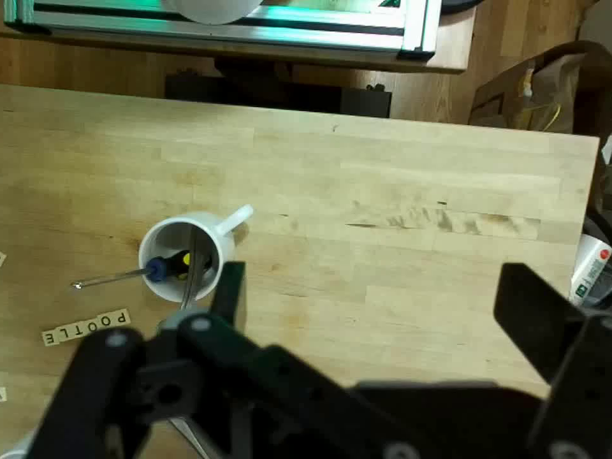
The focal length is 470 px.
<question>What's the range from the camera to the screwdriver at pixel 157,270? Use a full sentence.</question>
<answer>The z-distance from the camera to the screwdriver at pixel 157,270 is 17.1 inches.</answer>
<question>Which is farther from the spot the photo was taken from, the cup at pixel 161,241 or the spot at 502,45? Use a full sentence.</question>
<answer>Of the cup at pixel 161,241 and the spot at 502,45, the one with the larger depth is the spot at 502,45.</answer>
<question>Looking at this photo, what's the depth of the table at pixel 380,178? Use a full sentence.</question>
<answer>The table at pixel 380,178 is at a depth of 20.4 inches.</answer>
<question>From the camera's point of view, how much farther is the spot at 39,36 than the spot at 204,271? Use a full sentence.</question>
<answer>The depth of the spot at 39,36 minus the depth of the spot at 204,271 comes out to 4.1 inches.</answer>
